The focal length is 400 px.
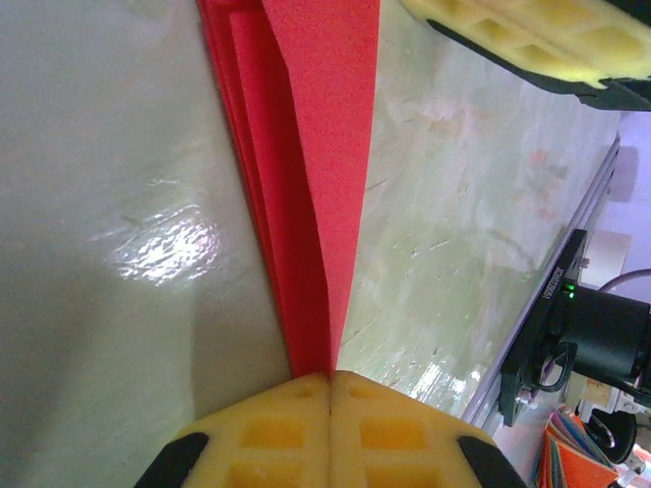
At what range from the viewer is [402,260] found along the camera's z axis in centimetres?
11.6

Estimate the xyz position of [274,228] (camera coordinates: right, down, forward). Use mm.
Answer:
(-9, -3, 69)

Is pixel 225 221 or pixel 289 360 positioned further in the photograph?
pixel 289 360

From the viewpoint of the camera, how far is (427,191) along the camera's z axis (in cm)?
11.9

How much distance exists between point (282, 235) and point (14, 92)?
41mm

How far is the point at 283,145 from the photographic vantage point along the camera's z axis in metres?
0.065

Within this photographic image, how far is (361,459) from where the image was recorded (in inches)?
2.29

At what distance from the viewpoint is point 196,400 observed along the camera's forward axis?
0.069m

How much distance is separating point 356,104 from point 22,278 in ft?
0.193

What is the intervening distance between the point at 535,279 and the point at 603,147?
222 millimetres

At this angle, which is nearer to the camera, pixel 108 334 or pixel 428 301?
pixel 108 334

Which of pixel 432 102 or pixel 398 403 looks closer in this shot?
pixel 398 403

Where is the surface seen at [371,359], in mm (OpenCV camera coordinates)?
(13, 34, 116)

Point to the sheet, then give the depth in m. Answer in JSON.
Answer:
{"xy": [315, 153], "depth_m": 0.070}

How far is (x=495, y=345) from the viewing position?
0.236m

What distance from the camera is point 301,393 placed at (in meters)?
0.078

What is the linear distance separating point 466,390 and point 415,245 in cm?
12.6

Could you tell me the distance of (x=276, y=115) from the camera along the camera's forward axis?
0.062m
